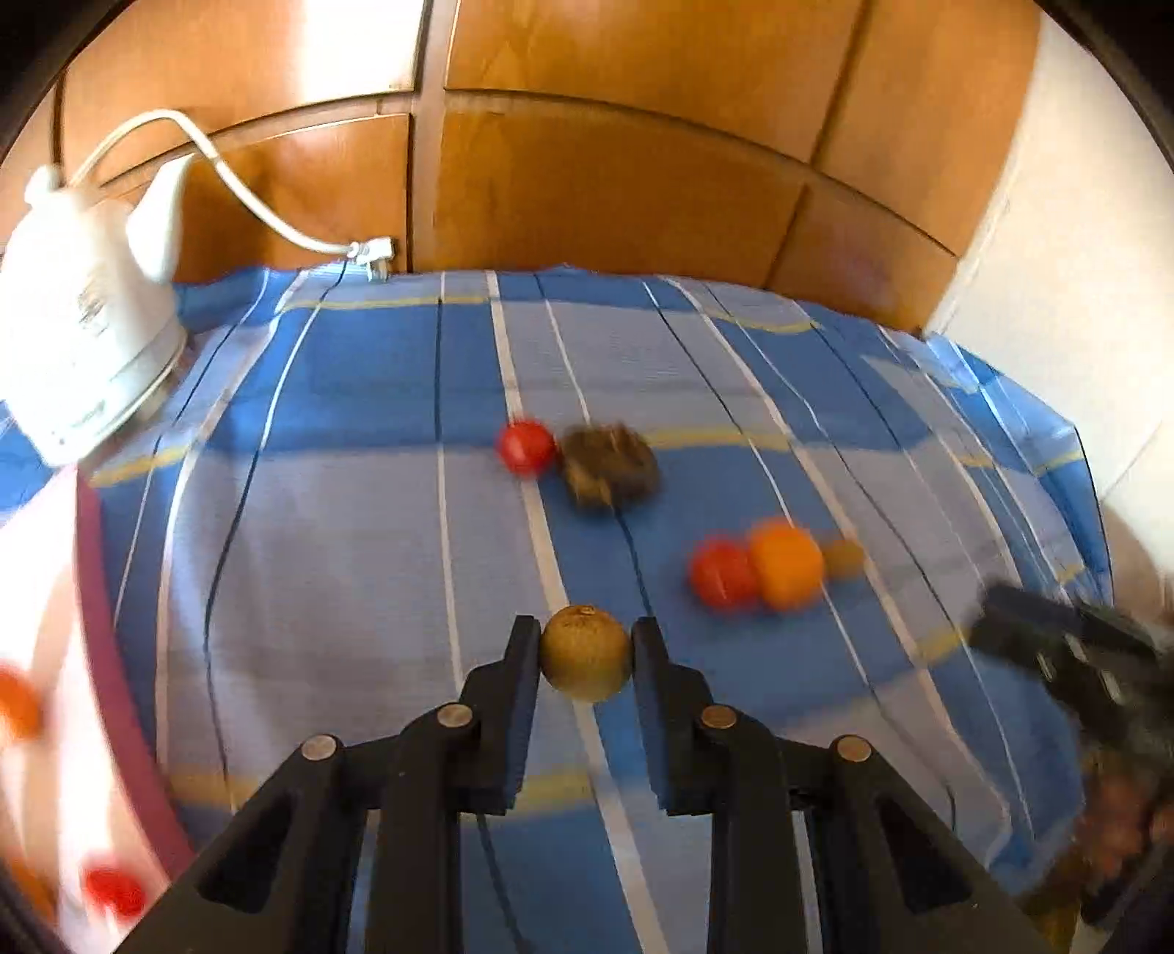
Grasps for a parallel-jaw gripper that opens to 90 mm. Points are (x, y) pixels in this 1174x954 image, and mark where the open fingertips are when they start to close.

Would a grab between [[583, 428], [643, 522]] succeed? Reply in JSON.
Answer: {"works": true}

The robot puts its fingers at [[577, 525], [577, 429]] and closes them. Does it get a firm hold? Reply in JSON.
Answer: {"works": true}

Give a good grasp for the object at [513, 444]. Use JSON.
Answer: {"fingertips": [[482, 451], [671, 492]]}

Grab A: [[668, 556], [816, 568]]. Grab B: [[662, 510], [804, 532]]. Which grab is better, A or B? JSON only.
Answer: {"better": "A", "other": "slips"}

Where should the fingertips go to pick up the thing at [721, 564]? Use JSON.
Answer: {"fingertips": [[741, 519], [761, 630]]}

